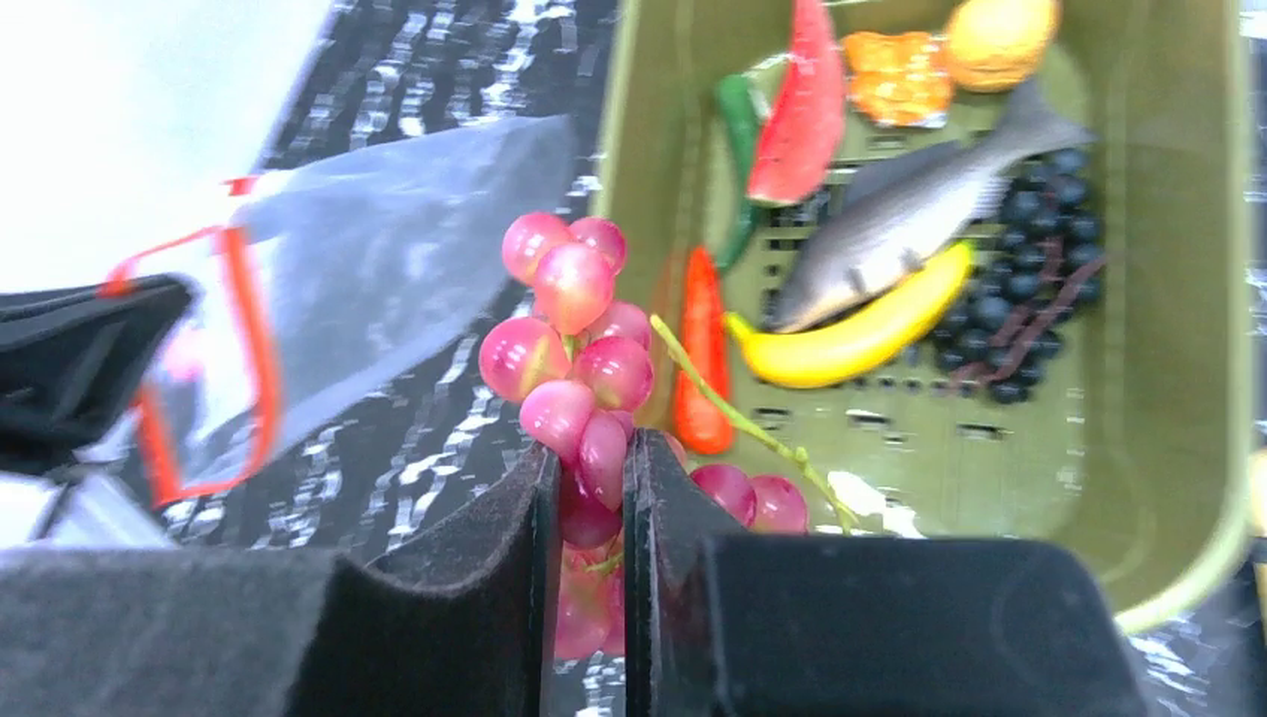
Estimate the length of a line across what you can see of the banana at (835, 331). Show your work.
True size ≈ 13.2 cm
Edges: (745, 359), (958, 294)
Size in the image = √((958 - 745)² + (359 - 294)²) = 223 px
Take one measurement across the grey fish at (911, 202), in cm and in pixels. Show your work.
True size ≈ 19.9 cm
Edges: (771, 304), (1046, 104)
Size in the image = √((1046 - 771)² + (304 - 104)²) = 340 px
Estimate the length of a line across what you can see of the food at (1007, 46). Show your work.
True size ≈ 5.8 cm
Edges: (946, 46), (1048, 46)
Size in the image = 1048 - 946 = 102 px
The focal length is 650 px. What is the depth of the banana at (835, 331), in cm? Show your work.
Distance = focal length · true size / size in the image = 650 · 13.2 / 223 = 38.5 cm
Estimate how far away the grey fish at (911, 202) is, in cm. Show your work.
Distance = focal length · true size / size in the image = 650 · 19.9 / 340 = 38.0 cm
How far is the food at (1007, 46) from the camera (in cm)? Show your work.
Distance = focal length · true size / size in the image = 650 · 5.8 / 102 = 37.0 cm
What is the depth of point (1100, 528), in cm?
30.4
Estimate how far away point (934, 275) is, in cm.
38.9
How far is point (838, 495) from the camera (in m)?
0.408
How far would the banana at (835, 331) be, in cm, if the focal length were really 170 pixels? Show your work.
Distance = focal length · true size / size in the image = 170 · 13.2 / 223 = 10.1 cm
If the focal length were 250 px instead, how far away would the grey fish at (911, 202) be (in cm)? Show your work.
Distance = focal length · true size / size in the image = 250 · 19.9 / 340 = 14.6 cm
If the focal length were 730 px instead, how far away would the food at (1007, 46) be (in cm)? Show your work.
Distance = focal length · true size / size in the image = 730 · 5.8 / 102 = 41.5 cm
